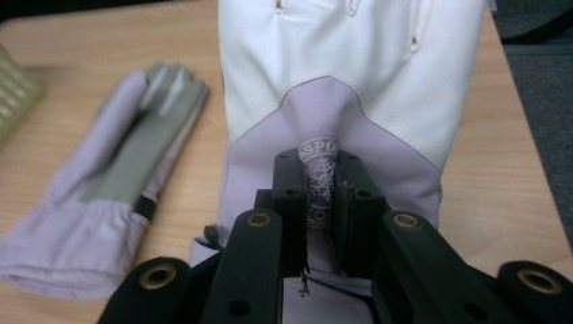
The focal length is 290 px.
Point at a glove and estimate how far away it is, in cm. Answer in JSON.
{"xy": [68, 249], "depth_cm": 20.8}
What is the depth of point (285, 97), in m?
0.105
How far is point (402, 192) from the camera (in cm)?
11.0
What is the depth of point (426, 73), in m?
0.104
